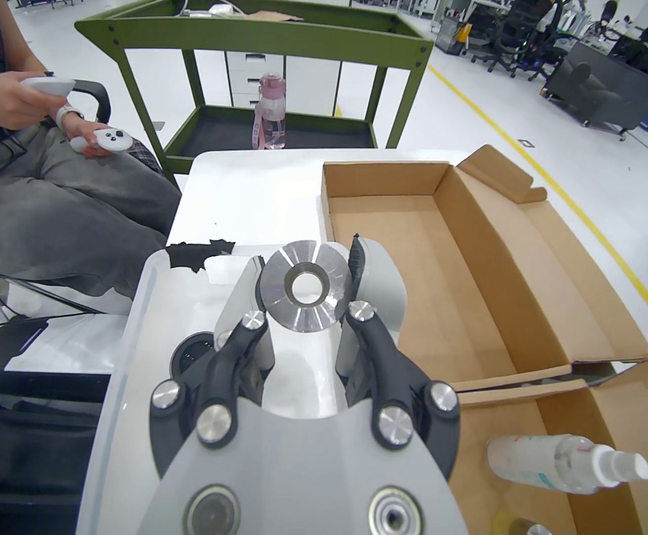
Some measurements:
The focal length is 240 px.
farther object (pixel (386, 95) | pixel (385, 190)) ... Pixel (386, 95)
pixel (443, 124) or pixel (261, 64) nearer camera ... Pixel (261, 64)
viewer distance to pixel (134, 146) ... 66 centimetres
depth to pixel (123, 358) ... 18 centimetres
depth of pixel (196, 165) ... 47 centimetres
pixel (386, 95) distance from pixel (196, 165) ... 227 centimetres
